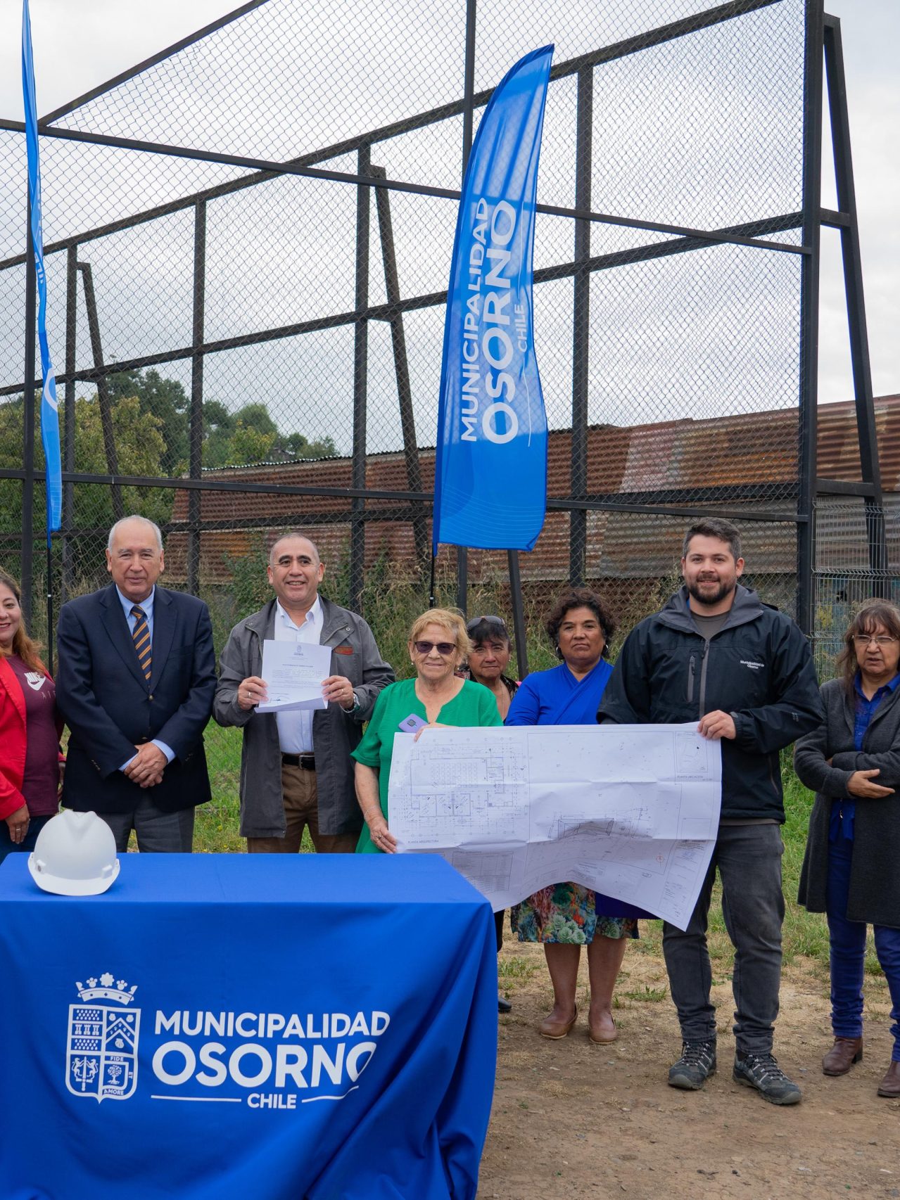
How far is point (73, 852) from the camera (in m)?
3.561
